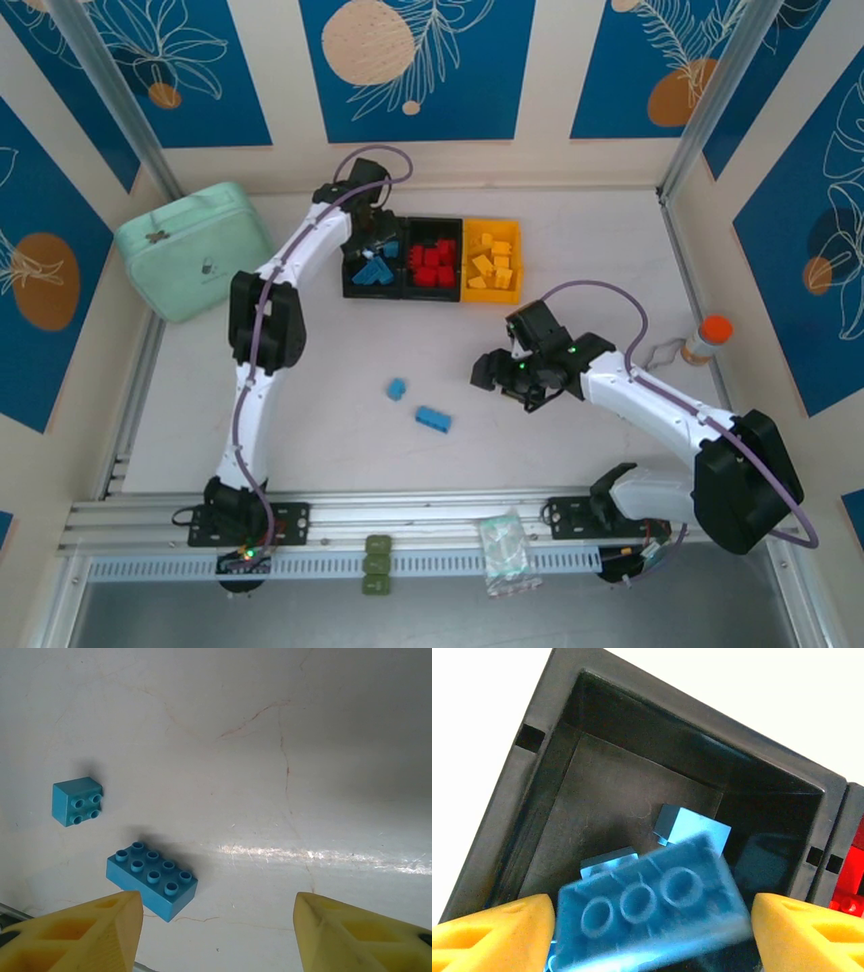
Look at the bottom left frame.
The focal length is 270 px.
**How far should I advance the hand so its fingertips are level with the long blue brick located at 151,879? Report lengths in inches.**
2.9 in forward.

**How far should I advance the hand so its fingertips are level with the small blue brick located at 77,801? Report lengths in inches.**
4.8 in forward.

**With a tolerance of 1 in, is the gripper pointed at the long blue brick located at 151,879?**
no

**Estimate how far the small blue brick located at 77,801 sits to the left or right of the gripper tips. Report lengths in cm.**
Something like 11.2 cm left.

